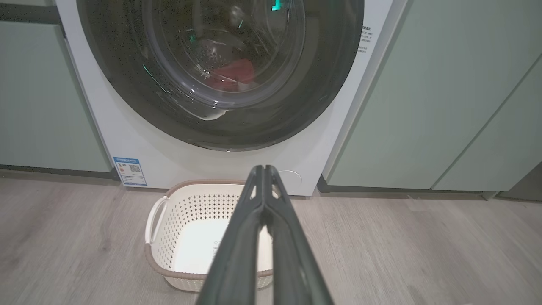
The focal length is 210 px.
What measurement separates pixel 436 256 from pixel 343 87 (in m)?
0.629

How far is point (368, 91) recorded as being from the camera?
49.8cm

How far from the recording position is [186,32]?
0.411 metres

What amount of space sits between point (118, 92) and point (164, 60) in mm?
112

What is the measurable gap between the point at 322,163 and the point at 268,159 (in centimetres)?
16.4

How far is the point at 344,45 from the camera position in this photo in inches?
15.14

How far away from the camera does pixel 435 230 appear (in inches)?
28.55

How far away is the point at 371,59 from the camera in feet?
1.519

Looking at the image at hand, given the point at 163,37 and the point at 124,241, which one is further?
the point at 124,241

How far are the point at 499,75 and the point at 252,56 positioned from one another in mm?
618

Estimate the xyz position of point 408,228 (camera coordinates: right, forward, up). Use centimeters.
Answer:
(48.4, 71.5, -28.6)

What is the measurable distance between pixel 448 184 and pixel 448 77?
0.482 metres

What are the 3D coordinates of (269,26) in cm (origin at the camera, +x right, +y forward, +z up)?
(0.0, 40.5, 23.5)

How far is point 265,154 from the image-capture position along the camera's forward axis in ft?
1.930

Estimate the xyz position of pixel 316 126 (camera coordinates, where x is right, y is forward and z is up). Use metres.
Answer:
(0.119, 0.536, 0.051)

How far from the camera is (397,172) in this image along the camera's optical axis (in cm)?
69.1

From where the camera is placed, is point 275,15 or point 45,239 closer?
point 275,15

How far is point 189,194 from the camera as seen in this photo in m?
0.548

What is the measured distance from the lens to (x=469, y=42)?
435 millimetres

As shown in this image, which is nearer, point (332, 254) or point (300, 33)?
point (300, 33)

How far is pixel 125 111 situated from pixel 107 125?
70mm
